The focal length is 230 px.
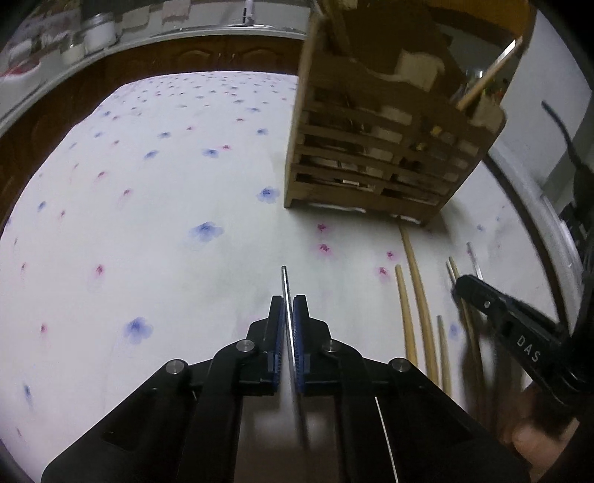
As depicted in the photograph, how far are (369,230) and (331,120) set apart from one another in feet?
0.312

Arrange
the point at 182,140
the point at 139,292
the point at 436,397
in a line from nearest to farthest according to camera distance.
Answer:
the point at 436,397 → the point at 139,292 → the point at 182,140

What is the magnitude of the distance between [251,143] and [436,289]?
0.715ft

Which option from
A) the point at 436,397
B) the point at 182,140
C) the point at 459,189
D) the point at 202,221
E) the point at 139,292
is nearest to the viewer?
the point at 436,397

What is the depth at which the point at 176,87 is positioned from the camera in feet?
0.953

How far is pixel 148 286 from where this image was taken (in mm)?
123

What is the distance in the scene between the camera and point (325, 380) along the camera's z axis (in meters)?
0.062

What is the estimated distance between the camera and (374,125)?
0.114m

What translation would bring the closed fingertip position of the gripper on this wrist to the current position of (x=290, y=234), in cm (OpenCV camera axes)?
(0.3, -4.1, 3.1)

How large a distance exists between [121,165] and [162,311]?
6.27 inches

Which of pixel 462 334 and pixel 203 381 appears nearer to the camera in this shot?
pixel 203 381

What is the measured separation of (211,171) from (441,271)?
8.68 inches

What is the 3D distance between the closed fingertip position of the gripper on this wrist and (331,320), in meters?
0.030

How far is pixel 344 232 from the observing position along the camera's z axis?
17.0 centimetres

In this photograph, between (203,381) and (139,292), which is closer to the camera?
(203,381)

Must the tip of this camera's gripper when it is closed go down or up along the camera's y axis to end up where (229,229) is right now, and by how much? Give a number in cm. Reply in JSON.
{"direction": "up", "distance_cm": 4.4}

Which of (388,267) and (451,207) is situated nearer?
(388,267)

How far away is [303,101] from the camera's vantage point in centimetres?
10.5

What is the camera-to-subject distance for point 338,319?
133mm

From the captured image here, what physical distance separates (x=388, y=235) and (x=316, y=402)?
137mm

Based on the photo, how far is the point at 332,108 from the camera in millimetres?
107

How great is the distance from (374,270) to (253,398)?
0.116 m

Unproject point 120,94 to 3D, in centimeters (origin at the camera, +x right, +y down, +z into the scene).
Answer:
(-31.5, -28.3, 27.6)

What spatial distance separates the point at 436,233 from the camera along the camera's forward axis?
18.9 cm

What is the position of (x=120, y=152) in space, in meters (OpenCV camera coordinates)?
(-0.180, -0.099, 0.185)

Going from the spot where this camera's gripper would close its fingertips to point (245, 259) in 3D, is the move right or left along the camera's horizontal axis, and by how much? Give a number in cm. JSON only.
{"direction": "left", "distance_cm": 2.6}

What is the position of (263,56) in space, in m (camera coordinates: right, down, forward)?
(-0.112, -0.901, 0.828)
